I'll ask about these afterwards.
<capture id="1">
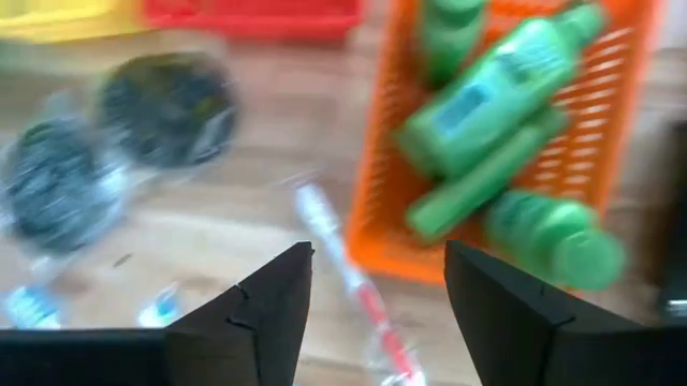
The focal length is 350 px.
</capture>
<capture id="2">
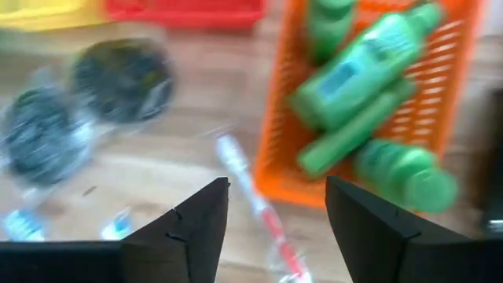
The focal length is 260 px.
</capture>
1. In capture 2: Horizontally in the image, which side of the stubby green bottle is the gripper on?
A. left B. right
A.
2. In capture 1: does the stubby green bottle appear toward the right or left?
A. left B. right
B.
